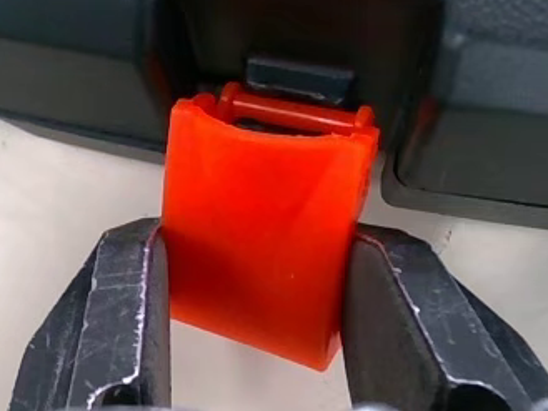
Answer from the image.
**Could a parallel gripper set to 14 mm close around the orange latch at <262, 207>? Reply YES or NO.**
NO

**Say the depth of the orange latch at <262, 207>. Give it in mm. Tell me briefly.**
89 mm from the camera.

